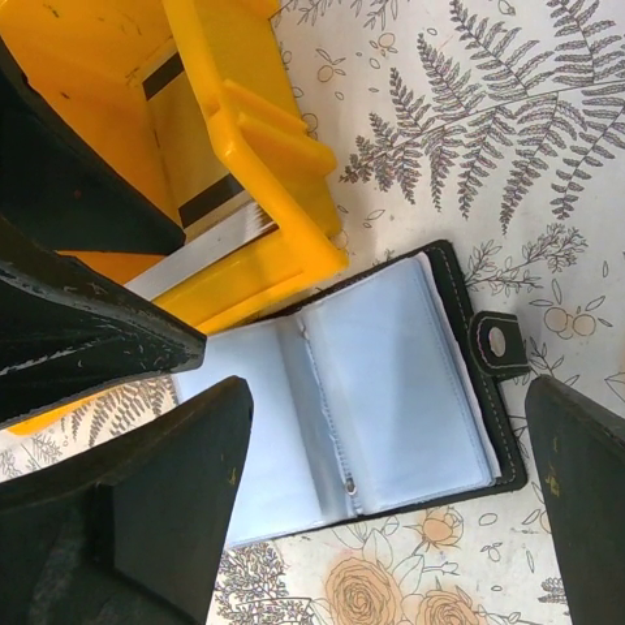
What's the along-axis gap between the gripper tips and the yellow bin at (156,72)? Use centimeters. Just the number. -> 21.8
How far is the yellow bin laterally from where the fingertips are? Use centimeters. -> left 12.7
